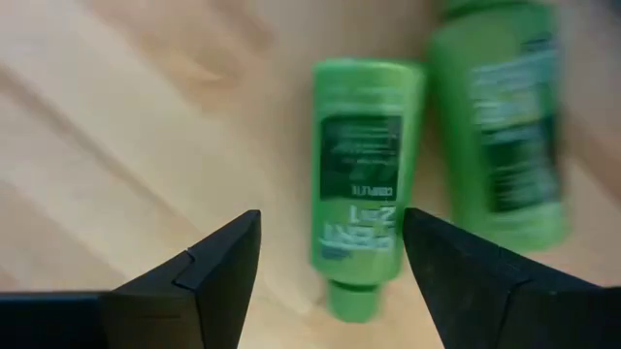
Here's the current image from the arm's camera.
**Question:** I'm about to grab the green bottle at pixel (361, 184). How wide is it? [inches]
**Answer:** I'd estimate 1.3 inches.

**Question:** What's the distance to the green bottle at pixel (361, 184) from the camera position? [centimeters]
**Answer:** Its depth is about 10.4 centimeters.

